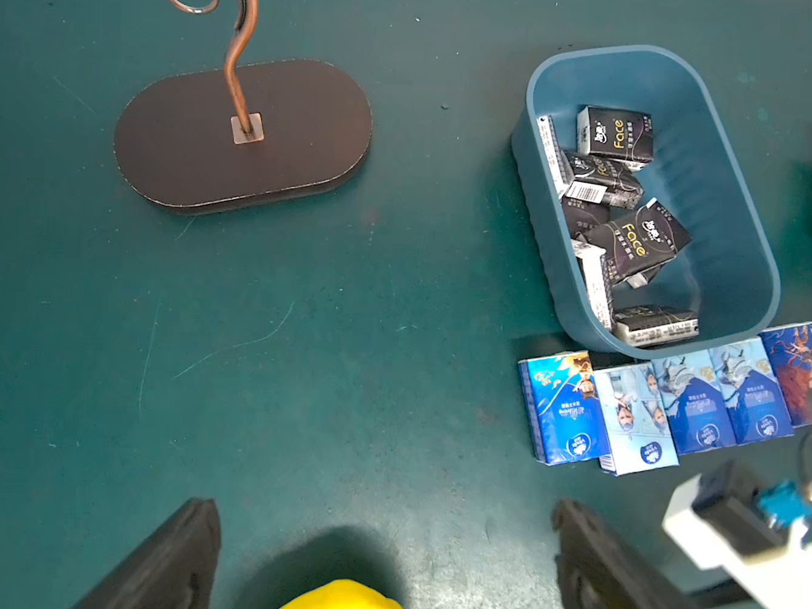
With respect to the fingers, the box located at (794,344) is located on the right.
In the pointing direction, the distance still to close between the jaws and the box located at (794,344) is 21.9 cm.
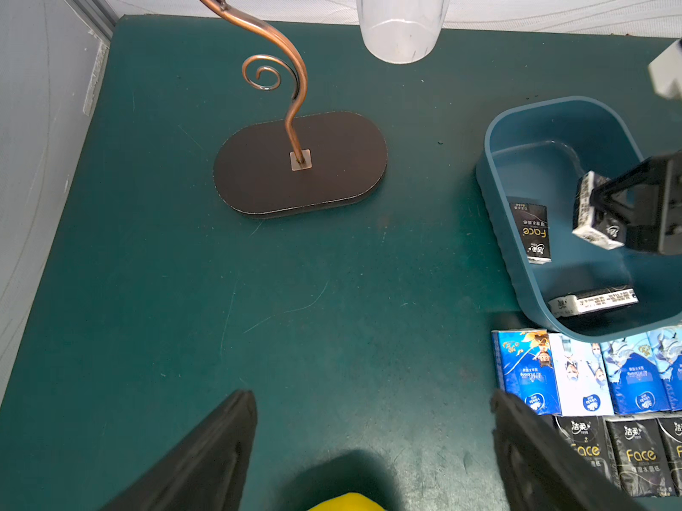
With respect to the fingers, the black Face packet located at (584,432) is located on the right.
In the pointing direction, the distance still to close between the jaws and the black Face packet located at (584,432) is 10.7 cm.
